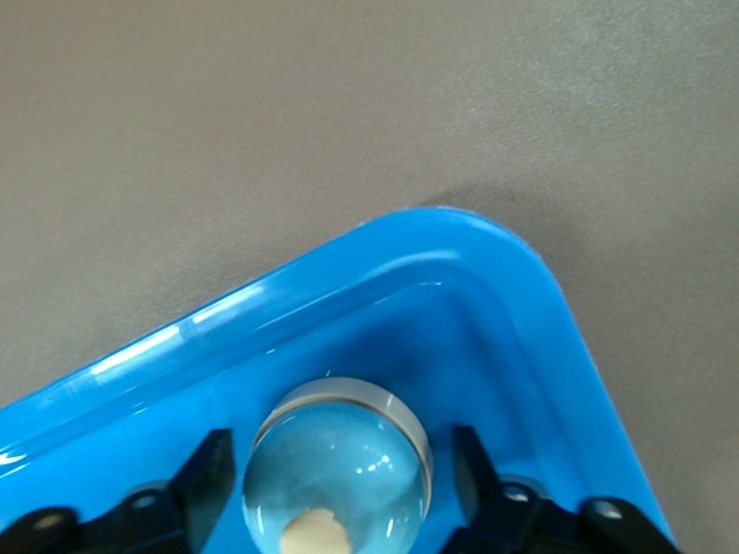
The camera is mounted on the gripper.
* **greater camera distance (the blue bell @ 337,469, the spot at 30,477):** the spot at 30,477
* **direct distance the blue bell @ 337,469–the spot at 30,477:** 15 centimeters
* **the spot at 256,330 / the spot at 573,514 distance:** 10 centimeters
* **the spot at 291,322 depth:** 15 centimeters
